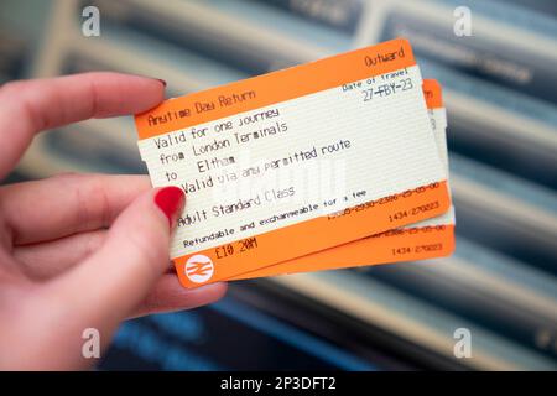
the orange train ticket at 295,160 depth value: 245 mm
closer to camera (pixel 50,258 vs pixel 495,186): pixel 50,258
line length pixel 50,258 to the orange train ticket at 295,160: 81 mm
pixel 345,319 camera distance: 308 mm
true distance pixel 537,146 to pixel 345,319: 95 mm
